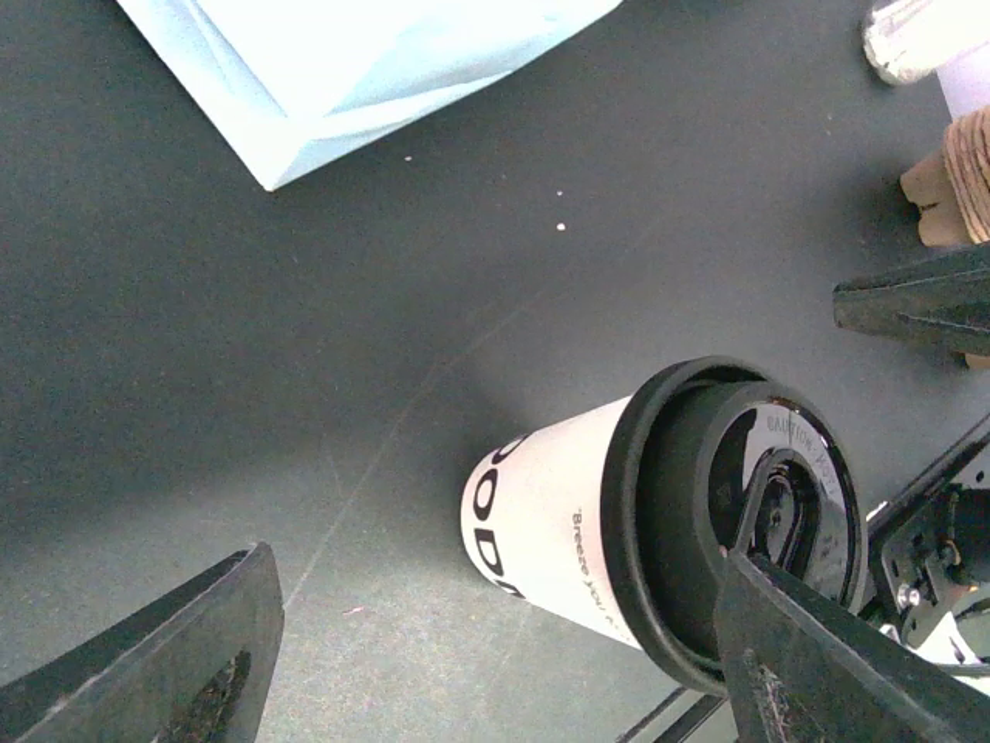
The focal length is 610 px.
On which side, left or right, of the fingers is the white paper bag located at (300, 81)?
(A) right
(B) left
B
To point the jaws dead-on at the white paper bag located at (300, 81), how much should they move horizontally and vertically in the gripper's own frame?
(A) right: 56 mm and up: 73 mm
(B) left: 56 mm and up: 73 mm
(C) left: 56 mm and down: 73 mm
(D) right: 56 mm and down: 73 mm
B
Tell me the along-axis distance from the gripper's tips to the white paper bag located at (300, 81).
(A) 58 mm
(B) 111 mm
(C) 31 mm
B
